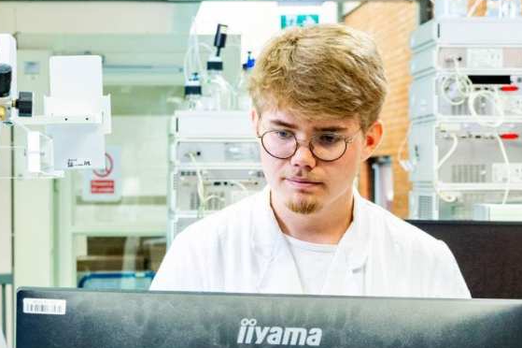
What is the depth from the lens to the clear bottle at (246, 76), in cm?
503.5
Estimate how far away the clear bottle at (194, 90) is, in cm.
494.1
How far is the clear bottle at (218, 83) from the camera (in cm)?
499.6
